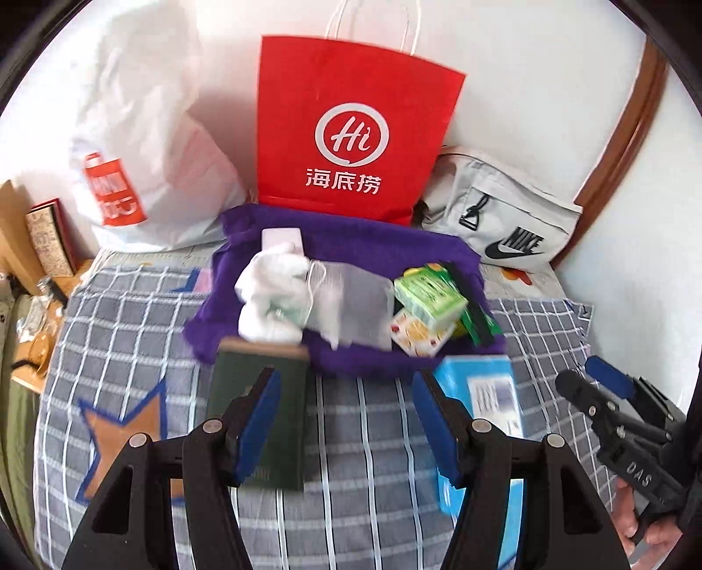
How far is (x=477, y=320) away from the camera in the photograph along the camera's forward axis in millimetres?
303

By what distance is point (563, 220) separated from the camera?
371 millimetres

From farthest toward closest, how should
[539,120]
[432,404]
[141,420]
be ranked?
[539,120] > [141,420] > [432,404]

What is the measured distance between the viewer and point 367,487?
0.212 m

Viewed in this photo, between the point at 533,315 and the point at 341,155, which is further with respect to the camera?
the point at 533,315

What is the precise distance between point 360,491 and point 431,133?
395 millimetres

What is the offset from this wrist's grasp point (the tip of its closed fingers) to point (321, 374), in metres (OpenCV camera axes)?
(-0.025, 0.035, 0.133)

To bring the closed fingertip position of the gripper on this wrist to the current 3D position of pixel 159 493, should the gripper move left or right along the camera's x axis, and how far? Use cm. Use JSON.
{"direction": "left", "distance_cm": 5.5}

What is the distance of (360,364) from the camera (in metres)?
0.251

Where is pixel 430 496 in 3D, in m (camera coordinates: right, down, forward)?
(0.084, 0.194, 0.213)

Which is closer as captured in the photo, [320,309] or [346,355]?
[346,355]

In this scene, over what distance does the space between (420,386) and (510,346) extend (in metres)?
0.309

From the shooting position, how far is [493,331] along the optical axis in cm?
30.2

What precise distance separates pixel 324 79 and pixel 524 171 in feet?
1.461

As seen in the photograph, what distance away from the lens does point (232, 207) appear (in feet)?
1.064

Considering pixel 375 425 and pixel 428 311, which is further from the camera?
pixel 428 311

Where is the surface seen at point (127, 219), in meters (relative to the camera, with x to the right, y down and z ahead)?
(-0.254, -0.099, 0.225)

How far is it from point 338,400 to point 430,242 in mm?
264

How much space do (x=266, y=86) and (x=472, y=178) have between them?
30.5 cm

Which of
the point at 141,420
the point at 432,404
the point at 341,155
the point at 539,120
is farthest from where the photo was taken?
the point at 539,120

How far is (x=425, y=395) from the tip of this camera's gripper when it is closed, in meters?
0.044

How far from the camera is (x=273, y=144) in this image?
0.894ft

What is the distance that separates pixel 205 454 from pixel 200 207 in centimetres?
30.0

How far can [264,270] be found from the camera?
0.262 meters

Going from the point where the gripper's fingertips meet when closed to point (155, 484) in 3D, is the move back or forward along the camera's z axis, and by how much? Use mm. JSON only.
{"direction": "back", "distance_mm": 81}

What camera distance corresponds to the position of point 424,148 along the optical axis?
0.284 metres

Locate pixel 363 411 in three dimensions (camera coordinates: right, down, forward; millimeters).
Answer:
(17, 107, 256)
